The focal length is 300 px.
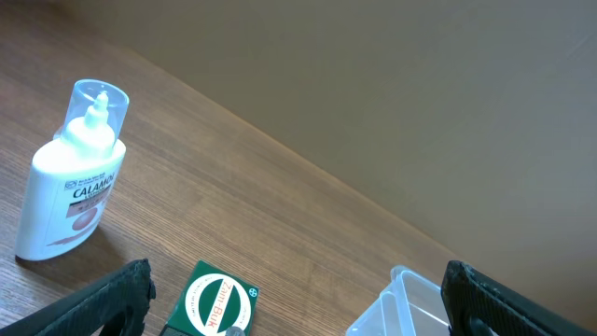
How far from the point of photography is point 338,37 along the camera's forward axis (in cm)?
52.7

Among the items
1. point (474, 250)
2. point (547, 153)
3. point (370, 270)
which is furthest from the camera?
point (474, 250)

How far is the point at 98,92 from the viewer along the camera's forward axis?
0.191m

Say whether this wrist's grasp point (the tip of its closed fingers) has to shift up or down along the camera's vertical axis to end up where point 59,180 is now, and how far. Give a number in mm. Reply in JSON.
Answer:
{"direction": "up", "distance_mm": 26}

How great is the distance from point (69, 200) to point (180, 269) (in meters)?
0.114

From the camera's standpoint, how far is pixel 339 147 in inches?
24.13

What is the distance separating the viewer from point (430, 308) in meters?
0.310

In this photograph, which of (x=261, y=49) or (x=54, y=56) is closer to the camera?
(x=54, y=56)

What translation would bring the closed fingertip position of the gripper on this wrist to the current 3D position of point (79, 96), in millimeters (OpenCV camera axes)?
(-132, -77, 86)

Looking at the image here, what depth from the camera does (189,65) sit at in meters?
0.583

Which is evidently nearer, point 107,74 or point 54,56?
point 54,56

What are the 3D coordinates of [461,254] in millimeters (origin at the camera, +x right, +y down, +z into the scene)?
(366, 194, 681)

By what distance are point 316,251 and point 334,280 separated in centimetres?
4.5

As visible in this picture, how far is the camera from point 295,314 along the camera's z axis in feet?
1.003

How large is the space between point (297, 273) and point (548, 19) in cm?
55.0

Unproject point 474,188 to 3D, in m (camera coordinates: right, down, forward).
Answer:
(0.355, 0.039, 0.611)

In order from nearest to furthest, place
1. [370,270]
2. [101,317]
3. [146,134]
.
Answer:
[101,317] → [146,134] → [370,270]

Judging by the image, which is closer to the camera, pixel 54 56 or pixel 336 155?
pixel 54 56

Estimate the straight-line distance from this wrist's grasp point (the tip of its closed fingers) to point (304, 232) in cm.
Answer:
33.4

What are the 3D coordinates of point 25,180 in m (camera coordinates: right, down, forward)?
(-0.236, 0.010, 0.258)

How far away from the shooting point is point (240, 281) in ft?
0.875

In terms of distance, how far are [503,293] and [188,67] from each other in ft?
2.034

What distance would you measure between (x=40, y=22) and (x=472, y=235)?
896 millimetres

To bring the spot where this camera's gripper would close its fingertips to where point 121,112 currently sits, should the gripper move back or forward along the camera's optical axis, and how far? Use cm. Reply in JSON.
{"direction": "forward", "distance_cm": 10.9}

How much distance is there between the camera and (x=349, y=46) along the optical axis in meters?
0.530

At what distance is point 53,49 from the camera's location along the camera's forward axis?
43.8cm

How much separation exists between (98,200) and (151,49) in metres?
0.458
